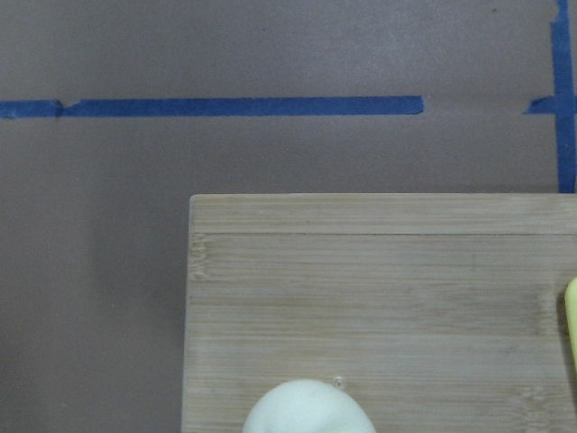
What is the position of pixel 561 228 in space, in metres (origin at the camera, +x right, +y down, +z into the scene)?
(0.126, 0.006, 0.194)

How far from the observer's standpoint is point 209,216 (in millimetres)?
203

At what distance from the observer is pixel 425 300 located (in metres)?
0.19

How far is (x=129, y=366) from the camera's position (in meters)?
0.21

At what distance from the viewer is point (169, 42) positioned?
0.752ft

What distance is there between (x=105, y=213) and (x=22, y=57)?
0.10 metres

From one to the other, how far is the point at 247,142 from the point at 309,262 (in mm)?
73

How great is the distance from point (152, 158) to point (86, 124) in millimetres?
42

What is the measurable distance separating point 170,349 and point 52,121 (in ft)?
0.46

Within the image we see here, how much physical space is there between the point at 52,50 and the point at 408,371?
0.25 m

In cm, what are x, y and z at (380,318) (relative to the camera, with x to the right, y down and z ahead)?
(4.2, 4.8, 19.3)

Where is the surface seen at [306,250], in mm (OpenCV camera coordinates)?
(8, 17, 198)

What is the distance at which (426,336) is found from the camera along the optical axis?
0.19 meters

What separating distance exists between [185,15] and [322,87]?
0.09m

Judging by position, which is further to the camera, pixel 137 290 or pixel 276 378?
pixel 137 290

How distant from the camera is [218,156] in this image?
22.2 cm

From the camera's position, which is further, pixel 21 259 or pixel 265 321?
pixel 21 259

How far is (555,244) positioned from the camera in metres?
0.19

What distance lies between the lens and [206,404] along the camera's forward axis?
0.19 m

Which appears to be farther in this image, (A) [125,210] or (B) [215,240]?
(A) [125,210]

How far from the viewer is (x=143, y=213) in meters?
0.22
